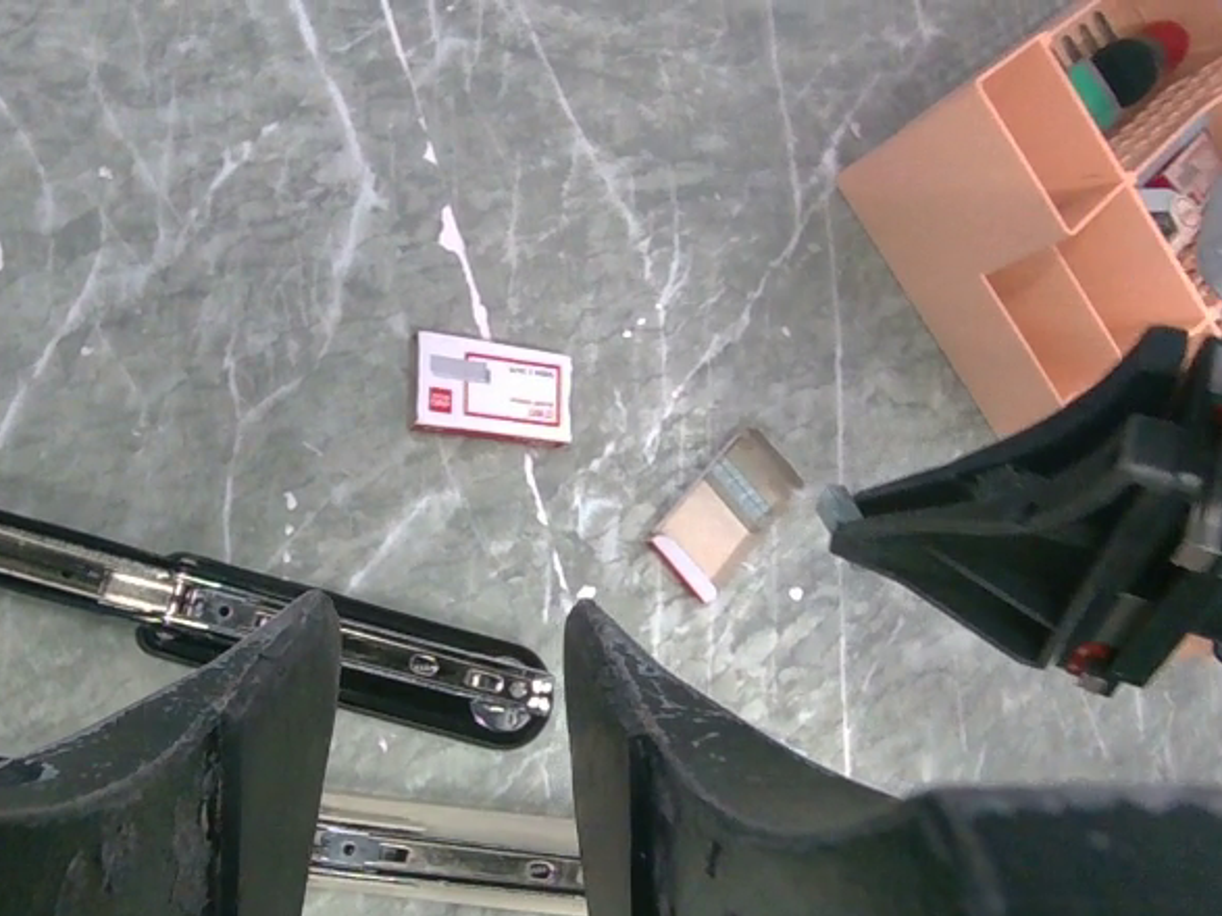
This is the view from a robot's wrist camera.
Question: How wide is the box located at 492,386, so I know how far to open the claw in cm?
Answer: Around 4.0 centimeters.

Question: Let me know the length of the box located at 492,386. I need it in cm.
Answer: Around 6.6 centimeters.

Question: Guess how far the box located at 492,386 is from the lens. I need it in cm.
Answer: Around 36.8 centimeters.

